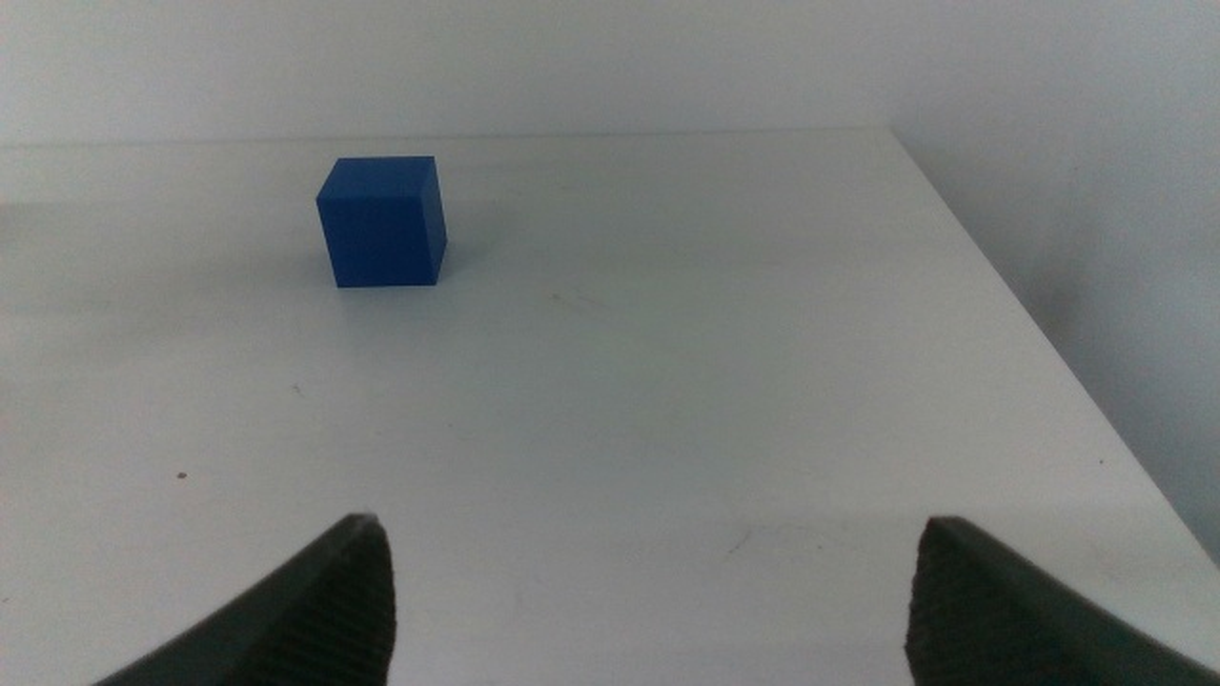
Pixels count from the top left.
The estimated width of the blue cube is 62 mm.
